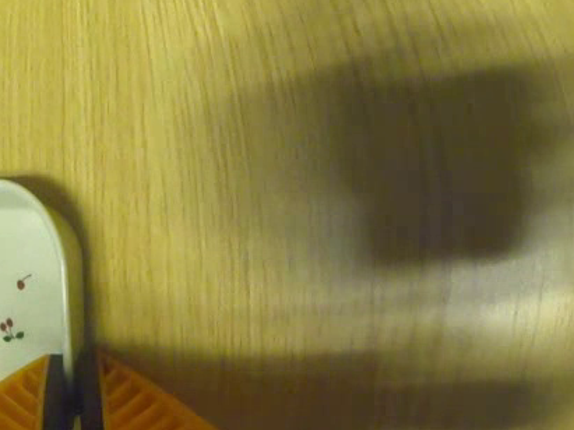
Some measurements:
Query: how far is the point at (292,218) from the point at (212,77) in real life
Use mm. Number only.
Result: 55
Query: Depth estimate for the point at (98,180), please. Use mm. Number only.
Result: 150
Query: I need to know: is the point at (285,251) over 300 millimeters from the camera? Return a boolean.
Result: false
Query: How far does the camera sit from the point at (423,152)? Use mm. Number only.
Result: 125
